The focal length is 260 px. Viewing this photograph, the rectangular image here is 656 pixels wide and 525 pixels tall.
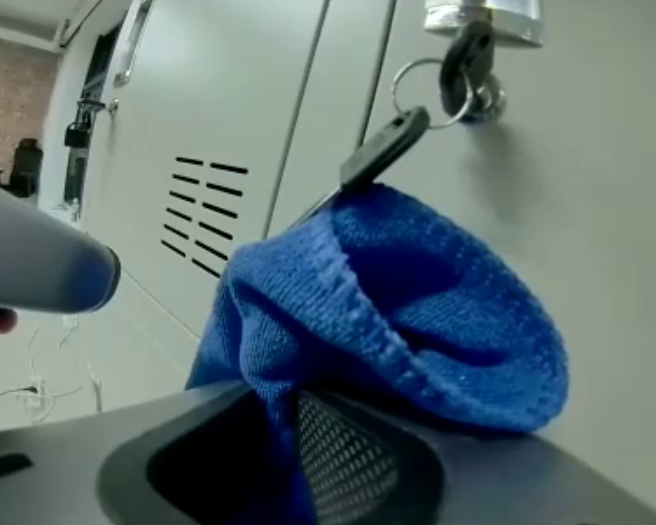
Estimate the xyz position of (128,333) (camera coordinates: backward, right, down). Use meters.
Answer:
(-0.186, -0.171, 0.064)

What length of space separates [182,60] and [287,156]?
12.5 cm

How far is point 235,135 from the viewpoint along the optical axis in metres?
0.12

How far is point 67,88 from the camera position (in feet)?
6.30

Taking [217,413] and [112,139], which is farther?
[112,139]

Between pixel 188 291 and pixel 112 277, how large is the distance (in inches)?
3.18

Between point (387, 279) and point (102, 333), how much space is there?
11.93 inches

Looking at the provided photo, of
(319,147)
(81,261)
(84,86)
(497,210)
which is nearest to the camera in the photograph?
(81,261)

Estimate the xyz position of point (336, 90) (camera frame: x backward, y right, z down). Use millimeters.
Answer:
(-97, 6, -69)

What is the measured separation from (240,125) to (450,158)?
97 millimetres

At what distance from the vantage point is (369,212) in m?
0.08

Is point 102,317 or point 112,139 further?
point 102,317

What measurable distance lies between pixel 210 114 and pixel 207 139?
0.048ft

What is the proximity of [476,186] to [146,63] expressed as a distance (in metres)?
0.26

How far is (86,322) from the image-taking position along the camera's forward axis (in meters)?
0.24

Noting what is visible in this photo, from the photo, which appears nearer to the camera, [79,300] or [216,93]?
[79,300]

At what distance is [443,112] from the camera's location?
0.270 ft

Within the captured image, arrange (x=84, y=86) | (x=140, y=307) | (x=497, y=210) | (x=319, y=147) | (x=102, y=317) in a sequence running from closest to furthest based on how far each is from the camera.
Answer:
(x=497, y=210) → (x=319, y=147) → (x=140, y=307) → (x=102, y=317) → (x=84, y=86)

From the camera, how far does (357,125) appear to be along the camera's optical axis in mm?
95

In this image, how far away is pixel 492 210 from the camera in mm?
79

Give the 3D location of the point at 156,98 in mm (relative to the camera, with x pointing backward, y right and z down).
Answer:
(-150, -122, -124)

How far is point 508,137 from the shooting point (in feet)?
0.24

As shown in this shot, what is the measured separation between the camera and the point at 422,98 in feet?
0.28
